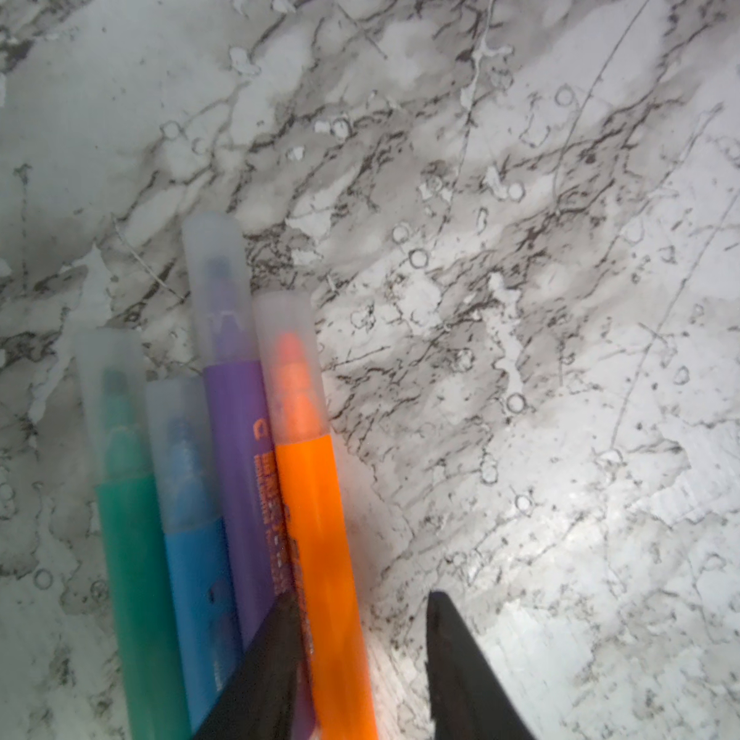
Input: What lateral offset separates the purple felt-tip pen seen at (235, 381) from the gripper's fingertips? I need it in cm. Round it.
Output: 3cm to the left
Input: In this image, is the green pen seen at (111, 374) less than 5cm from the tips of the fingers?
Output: no
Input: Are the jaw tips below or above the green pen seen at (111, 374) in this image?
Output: below
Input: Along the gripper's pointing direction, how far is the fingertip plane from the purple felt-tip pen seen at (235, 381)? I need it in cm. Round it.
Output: ~3cm
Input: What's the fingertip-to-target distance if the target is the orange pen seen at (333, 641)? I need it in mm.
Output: ~16mm
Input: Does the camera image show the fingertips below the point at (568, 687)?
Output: no
